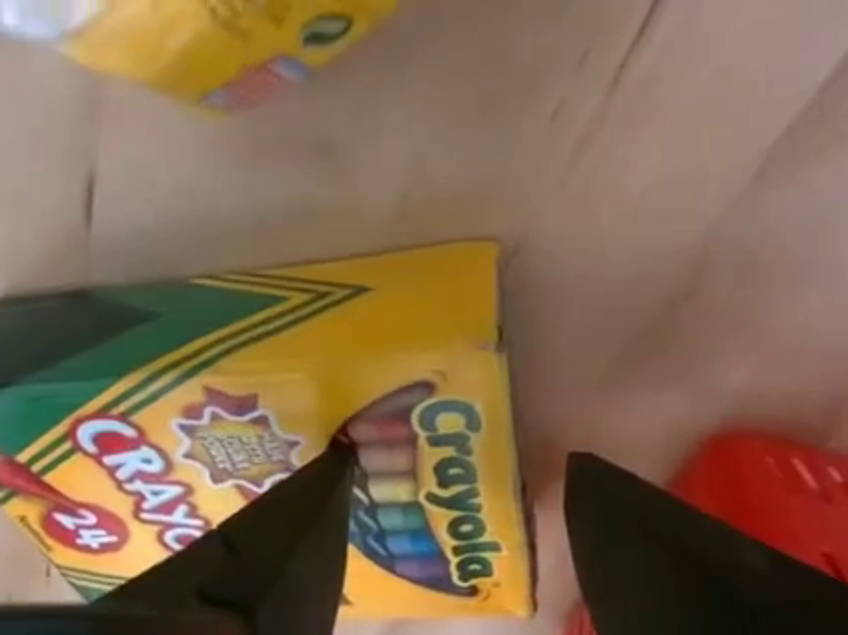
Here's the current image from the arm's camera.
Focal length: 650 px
Prompt: Determine the left-right offset of the crayon box near x=125, y=401 from the fingertips.
A: left: 5.4 centimetres B: right: 5.4 centimetres
Response: A

